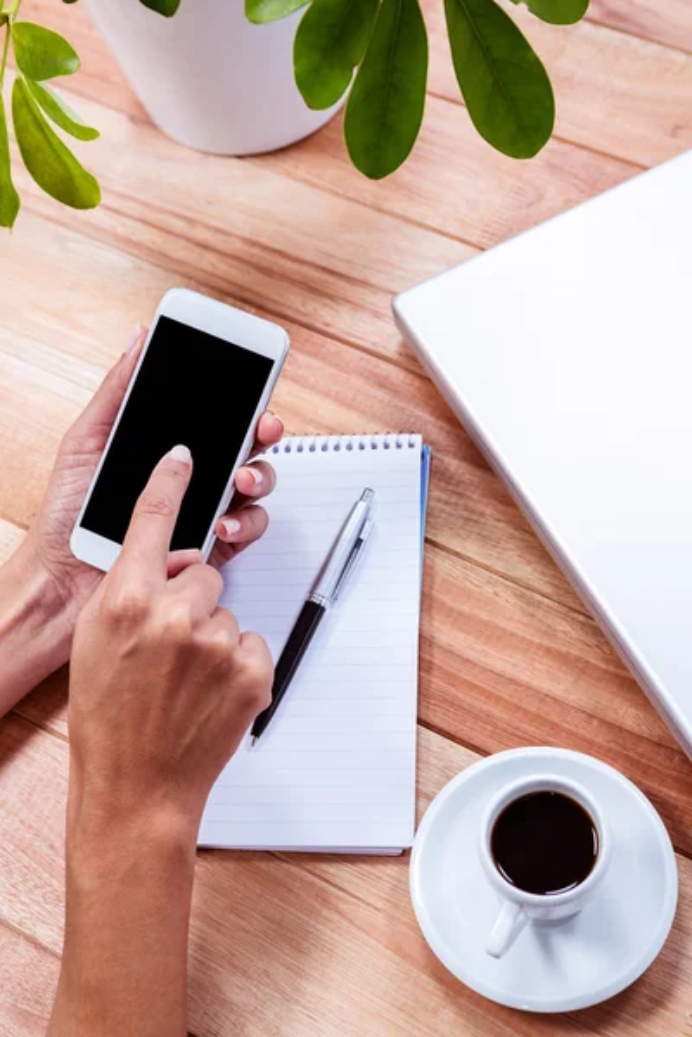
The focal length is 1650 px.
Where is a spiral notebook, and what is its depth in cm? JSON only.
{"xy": [345, 661], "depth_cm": 82.6}
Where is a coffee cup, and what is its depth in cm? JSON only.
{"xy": [542, 852], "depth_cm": 74.1}
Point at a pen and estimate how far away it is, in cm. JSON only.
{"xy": [319, 602], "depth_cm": 83.1}
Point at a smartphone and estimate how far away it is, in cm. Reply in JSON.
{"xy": [189, 410], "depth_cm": 81.2}
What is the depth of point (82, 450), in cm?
85.7
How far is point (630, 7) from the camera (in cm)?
95.8
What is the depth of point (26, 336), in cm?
93.9
